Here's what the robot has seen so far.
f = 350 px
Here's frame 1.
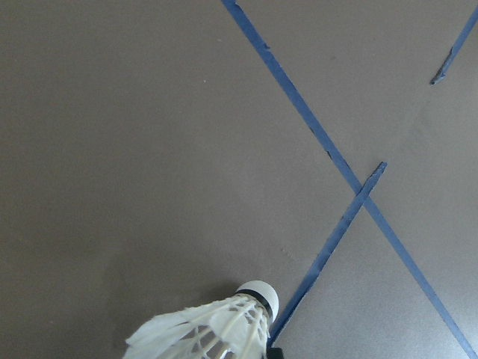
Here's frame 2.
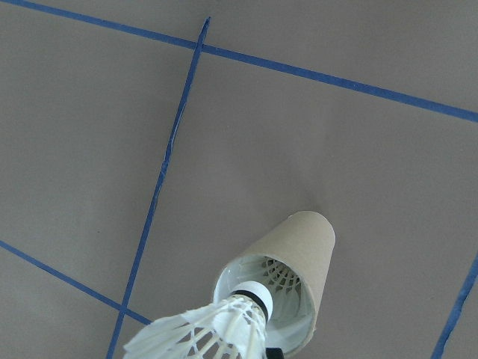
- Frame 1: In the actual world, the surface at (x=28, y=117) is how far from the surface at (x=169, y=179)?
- 3.1 inches.
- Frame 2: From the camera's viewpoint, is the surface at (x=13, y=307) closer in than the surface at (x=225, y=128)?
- No.
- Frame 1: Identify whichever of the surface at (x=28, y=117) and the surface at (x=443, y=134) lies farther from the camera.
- The surface at (x=443, y=134).
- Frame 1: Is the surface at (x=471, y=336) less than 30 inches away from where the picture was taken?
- Yes.
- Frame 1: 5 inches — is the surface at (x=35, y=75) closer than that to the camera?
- No.
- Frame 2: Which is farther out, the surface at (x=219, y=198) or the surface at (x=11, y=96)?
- The surface at (x=11, y=96).
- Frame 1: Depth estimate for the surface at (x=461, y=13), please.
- 15.9 inches.
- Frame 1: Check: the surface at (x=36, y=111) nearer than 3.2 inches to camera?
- No.
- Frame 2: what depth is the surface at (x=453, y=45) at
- 14.9 inches.
